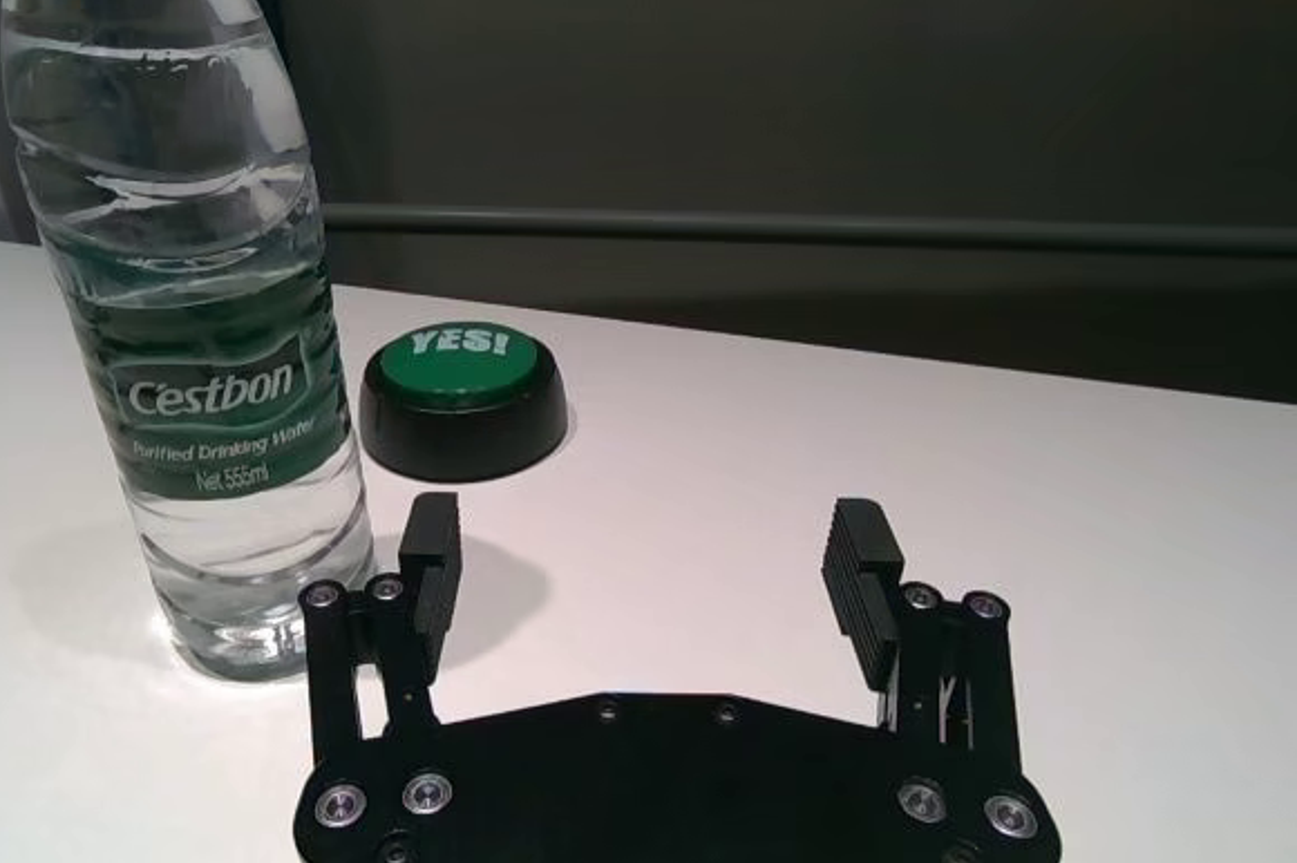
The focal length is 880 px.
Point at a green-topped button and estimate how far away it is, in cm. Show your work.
Pixel: (464, 401)
Edges: (361, 402), (564, 402)
Size in pixels = 564 - 361 = 203 px
Physical size ≈ 8.3 cm
Depth = focal length × physical size / size in pixels = 880 × 8.3 / 203 = 36.0 cm
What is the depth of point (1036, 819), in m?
0.10
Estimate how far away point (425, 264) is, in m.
0.89
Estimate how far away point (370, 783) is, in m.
0.11
